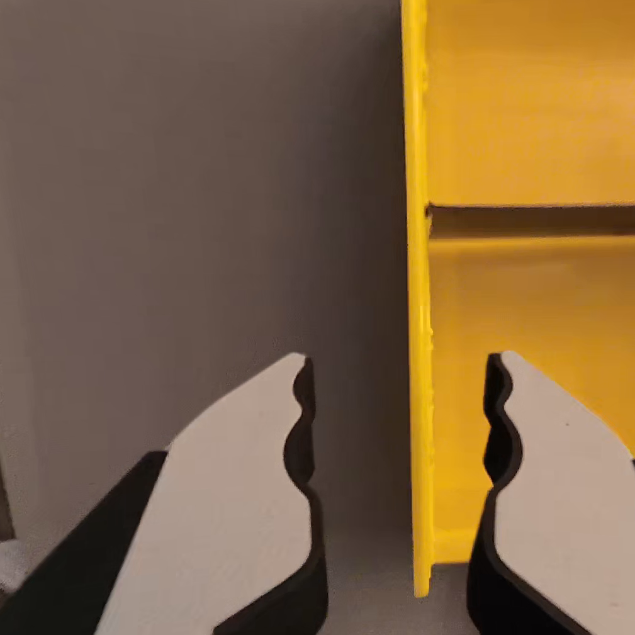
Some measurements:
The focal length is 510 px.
1. Depth estimate for the grey bench located at (169, 179), please. Tell me briefly.
It's about 28 cm away.
2. What distance is there between the spot at (465, 26) and the grey bench located at (169, 179)? Tell me briefly.
Roughly 16 cm.
3. What's the camera-distance offset of the spot at (571, 218) beyond the spot at (89, 573)? Tell me briefly.
The gap is 13 cm.
